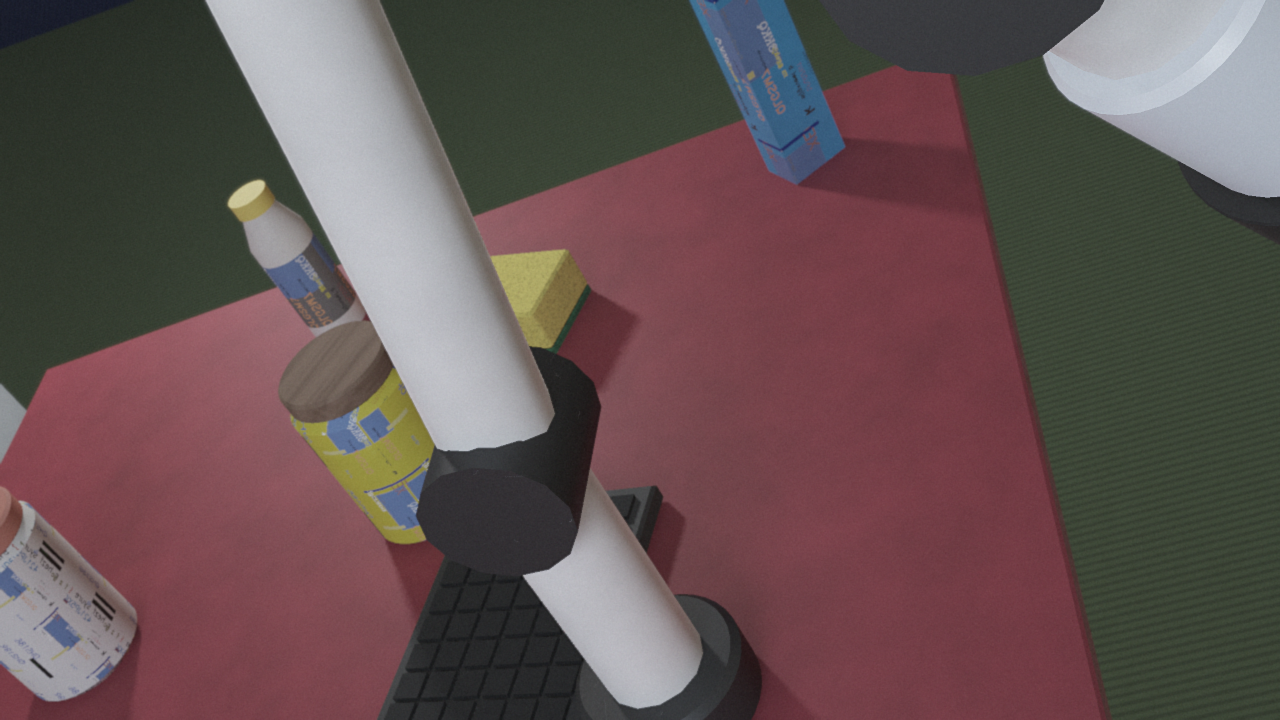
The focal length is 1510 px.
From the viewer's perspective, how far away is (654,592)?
2.224ft

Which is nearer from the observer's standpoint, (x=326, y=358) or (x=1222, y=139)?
(x=1222, y=139)

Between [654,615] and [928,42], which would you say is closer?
[928,42]

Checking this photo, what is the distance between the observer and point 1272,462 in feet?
5.586

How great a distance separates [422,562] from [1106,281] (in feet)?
4.504

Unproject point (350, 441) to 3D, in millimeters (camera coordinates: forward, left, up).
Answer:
(856, 164, -46)

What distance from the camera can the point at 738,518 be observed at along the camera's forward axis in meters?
0.818

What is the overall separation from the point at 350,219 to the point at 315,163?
24mm

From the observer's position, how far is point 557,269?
100.3 centimetres

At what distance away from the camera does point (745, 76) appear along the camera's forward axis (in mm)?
971

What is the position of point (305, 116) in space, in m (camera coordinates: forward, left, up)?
(0.494, 0.110, 0.080)

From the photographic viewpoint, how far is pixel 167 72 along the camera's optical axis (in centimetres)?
420.1

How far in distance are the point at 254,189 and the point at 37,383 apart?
230.8 cm

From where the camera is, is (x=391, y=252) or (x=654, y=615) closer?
(x=391, y=252)

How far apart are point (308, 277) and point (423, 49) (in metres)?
2.566

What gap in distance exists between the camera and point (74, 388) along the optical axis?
4.121ft

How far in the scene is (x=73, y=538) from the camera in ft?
3.571
